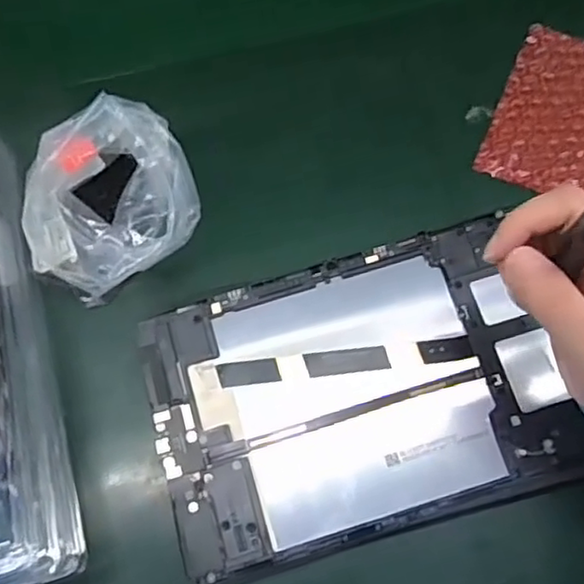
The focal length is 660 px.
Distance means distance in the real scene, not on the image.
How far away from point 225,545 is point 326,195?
23.4 centimetres

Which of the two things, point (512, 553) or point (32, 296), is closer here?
point (512, 553)

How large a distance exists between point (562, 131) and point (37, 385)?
1.195ft

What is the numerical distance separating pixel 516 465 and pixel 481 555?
5.4cm

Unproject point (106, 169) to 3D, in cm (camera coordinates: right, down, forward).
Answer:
(-12.1, -8.0, 43.9)

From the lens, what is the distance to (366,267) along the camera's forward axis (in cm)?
39.1

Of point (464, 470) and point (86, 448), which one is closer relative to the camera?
point (464, 470)

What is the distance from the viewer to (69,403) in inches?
16.04

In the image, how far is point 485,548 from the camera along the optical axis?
1.171 ft

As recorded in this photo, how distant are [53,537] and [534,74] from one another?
0.411 m

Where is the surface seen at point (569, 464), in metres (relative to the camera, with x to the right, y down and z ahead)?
(0.148, 0.092, 0.349)

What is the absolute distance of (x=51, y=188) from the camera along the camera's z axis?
40.3cm

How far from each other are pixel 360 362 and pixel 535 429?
0.101 metres

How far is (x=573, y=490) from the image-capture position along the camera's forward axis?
34.8 centimetres

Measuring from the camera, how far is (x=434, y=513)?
34.8cm

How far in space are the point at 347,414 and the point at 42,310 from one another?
19.7 centimetres

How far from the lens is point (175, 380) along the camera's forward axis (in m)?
0.375

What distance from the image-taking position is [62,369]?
1.342ft

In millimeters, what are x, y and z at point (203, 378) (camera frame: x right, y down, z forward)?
(-50, 49, 375)

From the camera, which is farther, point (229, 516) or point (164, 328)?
point (164, 328)

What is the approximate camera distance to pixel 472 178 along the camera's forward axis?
43.0 cm
